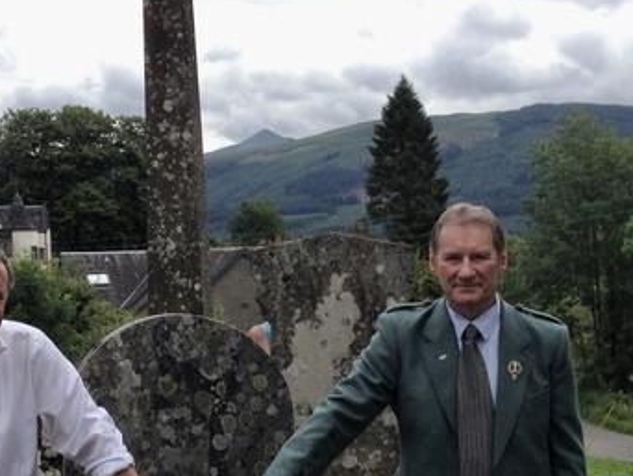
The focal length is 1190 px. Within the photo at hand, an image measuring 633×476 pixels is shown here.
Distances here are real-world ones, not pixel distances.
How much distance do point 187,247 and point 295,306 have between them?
1.33 meters

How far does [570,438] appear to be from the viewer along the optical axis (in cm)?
403

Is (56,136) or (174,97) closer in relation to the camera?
(174,97)

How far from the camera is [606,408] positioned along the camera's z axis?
166 ft

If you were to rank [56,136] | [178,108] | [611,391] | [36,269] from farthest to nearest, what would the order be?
[56,136] > [611,391] > [36,269] > [178,108]

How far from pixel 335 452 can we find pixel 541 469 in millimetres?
680

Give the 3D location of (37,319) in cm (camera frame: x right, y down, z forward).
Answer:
(-890, 259, 3763)

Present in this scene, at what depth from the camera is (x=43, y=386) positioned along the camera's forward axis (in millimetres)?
3922

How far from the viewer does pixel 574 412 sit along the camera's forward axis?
4.05m

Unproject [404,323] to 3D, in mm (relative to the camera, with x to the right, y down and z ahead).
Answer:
(298, 290, 4076)

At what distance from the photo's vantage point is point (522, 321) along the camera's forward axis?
407 centimetres

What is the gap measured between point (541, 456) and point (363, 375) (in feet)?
2.11

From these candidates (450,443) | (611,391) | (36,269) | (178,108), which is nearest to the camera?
(450,443)

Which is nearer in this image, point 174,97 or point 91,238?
point 174,97

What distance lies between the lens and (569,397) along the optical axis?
405 centimetres

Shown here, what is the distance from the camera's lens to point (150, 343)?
544 cm

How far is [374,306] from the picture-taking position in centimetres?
812

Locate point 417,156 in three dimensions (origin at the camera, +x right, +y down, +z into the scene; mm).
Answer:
(5958, -4812, 71992)

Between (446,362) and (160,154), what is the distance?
3.39 meters

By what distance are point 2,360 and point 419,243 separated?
205 ft

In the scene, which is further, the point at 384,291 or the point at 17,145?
the point at 17,145

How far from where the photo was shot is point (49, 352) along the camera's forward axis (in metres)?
3.94

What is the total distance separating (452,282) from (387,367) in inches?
14.8
